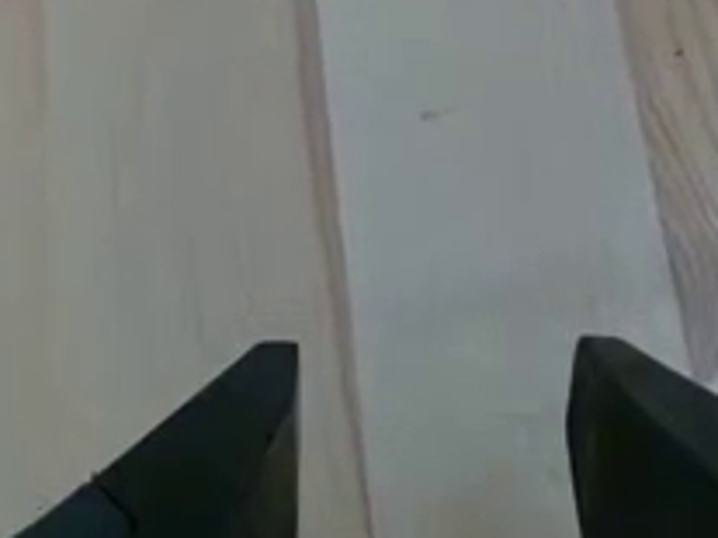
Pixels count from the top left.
Q1. What's the distance from my viewpoint to the spot at x=643, y=393? Round it.
A1. Close to 9 centimetres.

Q2. how far away is the spot at x=1, y=5 from the camera in this shot
Round it.
A2. The depth is 18 centimetres.

Q3. Which has the lower depth value, the spot at x=334, y=498 or the spot at x=26, y=8?
A3. Should be the spot at x=334, y=498.

Q4. Give the depth of the spot at x=553, y=446 relative to the camera. Round it.
A4. It's about 15 centimetres away.

Q5. Between the spot at x=643, y=393 and the spot at x=553, y=446, what's the distance? Round it.
A5. approx 6 centimetres

Q6. I'd like the distance from the camera to the spot at x=230, y=258. Round it.
A6. Its depth is about 16 centimetres.

Q7. distance from camera to the spot at x=476, y=36? Round it.
A7. Maybe 17 centimetres.

